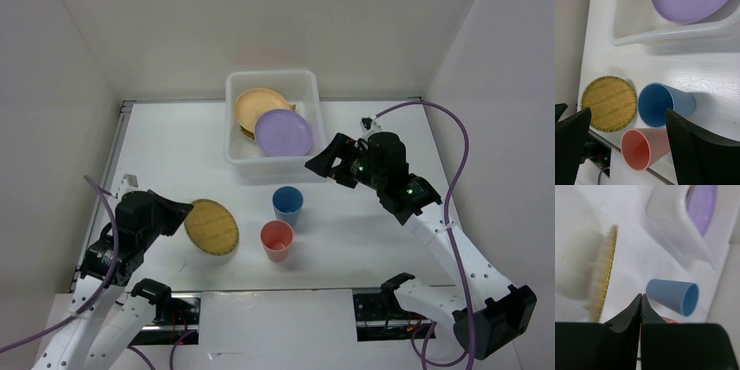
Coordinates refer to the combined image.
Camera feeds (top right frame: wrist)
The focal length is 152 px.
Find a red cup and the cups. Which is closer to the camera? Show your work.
Red cup: pixel (645, 150), depth ≈ 37.5 cm
Cups: pixel (651, 106), depth ≈ 33.1 cm
Comparison: 33.1 < 37.5
Closer to the camera: cups
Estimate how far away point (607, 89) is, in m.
0.559
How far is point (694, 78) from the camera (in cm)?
36.3
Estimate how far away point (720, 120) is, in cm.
32.1
